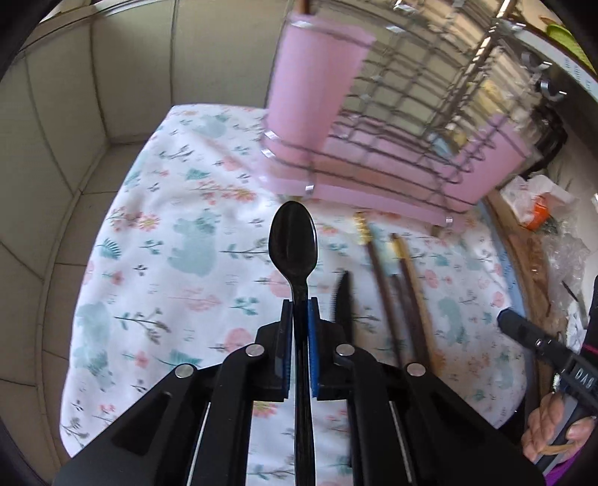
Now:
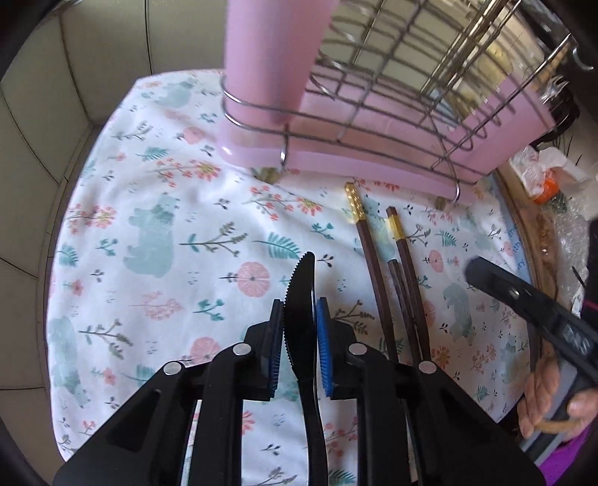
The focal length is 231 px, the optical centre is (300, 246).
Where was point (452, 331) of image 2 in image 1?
[447, 337]
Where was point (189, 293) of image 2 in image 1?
[227, 291]
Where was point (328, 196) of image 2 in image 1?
[342, 222]
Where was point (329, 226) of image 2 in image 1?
[343, 246]
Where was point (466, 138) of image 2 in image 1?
[455, 173]
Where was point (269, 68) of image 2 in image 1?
[305, 117]
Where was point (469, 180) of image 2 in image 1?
[459, 209]
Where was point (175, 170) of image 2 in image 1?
[216, 191]
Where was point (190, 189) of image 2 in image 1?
[228, 208]
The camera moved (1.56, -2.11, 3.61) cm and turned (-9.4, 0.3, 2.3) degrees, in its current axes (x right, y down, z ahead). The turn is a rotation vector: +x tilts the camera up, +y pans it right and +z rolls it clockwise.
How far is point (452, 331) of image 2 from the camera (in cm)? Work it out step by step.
Same point in image 1: (447, 337)
Lens distortion: too large to triangulate
Depth ≈ 16.5 cm
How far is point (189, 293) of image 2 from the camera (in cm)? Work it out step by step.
Same point in image 1: (227, 291)
Lens distortion: too large to triangulate
Depth ≈ 13.2 cm
